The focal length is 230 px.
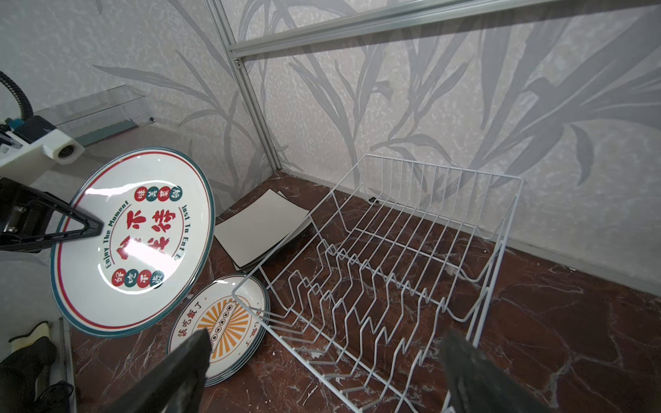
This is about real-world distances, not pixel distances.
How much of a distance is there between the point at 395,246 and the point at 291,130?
50.3cm

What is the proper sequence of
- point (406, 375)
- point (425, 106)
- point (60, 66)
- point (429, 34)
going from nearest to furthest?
point (406, 375), point (429, 34), point (425, 106), point (60, 66)

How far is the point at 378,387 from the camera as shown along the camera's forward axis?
34.5 centimetres

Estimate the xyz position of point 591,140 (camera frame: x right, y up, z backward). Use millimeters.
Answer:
(393, 92, -338)

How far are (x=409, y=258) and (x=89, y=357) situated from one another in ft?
2.35

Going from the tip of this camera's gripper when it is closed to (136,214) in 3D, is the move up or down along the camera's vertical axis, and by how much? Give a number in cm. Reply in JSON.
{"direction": "up", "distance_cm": 4.4}

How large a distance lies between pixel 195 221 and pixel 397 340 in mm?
351

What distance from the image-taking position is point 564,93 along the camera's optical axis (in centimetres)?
32.9

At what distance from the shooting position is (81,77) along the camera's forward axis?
52.5 centimetres

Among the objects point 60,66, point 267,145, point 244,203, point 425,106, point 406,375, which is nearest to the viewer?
point 406,375

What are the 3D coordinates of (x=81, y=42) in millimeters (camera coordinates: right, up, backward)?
(-532, 343, -512)

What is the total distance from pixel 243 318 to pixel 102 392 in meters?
0.29

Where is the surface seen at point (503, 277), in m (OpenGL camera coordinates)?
(0.327, -0.117, -0.418)

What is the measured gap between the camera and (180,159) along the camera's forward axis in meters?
0.28

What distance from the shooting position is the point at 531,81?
34.4cm

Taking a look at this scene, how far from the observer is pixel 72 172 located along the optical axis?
55.5 centimetres

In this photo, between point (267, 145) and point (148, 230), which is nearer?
point (148, 230)

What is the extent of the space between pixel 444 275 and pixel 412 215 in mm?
171

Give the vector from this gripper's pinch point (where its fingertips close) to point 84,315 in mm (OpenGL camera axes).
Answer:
(-252, -56, -152)

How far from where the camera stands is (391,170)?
603mm

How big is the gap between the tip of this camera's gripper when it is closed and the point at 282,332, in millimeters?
395

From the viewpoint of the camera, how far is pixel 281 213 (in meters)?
0.64

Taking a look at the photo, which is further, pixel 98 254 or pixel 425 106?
pixel 425 106

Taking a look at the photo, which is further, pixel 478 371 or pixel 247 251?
pixel 247 251

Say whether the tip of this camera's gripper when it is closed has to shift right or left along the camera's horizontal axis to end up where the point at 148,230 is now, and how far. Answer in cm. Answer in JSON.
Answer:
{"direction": "left", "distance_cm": 21.0}

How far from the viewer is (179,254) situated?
0.27 metres

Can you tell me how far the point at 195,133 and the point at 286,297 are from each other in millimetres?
561
